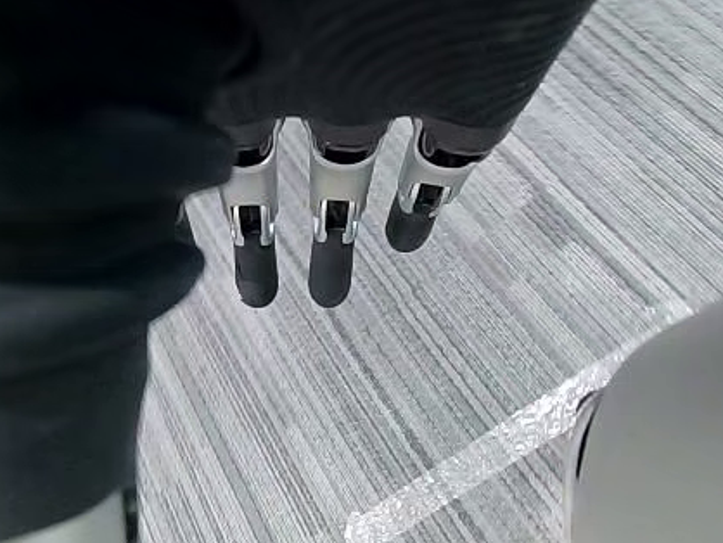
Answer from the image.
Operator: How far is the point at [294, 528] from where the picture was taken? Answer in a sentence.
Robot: It's about 560 mm away.
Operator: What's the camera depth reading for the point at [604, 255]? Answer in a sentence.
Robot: The camera is 517 mm from the point at [604, 255].
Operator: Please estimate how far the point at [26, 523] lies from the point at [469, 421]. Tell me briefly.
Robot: ~497 mm
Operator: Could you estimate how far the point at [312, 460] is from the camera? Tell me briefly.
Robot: About 573 mm from the camera.
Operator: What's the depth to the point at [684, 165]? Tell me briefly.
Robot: Roughly 514 mm from the viewpoint.
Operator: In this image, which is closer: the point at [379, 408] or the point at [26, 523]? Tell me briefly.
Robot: The point at [26, 523].
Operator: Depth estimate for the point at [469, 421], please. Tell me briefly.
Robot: Roughly 522 mm.
